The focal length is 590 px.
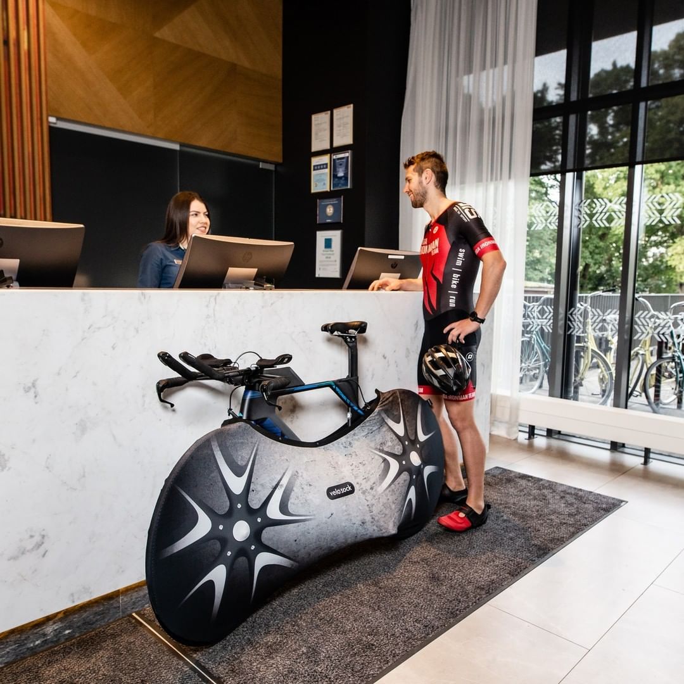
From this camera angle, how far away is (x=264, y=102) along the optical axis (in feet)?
16.3

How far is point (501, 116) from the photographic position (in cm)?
427

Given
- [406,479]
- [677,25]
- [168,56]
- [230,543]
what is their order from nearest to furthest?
[230,543] → [406,479] → [677,25] → [168,56]

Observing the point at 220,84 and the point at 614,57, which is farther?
the point at 220,84

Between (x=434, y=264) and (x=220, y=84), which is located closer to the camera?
(x=434, y=264)

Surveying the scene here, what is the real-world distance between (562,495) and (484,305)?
1249mm

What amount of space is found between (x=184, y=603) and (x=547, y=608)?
1.22 metres

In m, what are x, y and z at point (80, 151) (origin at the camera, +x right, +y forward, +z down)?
(-1.75, 3.92, -1.28)

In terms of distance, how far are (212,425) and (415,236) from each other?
302 centimetres

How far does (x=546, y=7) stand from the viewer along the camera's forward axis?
4.17m

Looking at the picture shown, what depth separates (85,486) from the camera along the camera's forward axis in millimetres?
1766

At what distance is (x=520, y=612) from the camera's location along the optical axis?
198 centimetres

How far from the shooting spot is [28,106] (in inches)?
139

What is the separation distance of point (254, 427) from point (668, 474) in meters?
2.88

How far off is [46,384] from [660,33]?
403cm

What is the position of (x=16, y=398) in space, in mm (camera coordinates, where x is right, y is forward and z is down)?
(-892, 1608, 154)

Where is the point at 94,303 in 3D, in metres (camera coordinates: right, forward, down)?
(-0.74, 1.74, -0.12)

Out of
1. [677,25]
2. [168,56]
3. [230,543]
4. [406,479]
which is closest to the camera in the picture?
[230,543]

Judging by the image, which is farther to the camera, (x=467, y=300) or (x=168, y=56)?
(x=168, y=56)

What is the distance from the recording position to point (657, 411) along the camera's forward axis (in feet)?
13.1

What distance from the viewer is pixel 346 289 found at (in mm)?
2891

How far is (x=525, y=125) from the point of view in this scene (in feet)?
13.5

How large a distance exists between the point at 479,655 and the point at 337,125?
401 centimetres
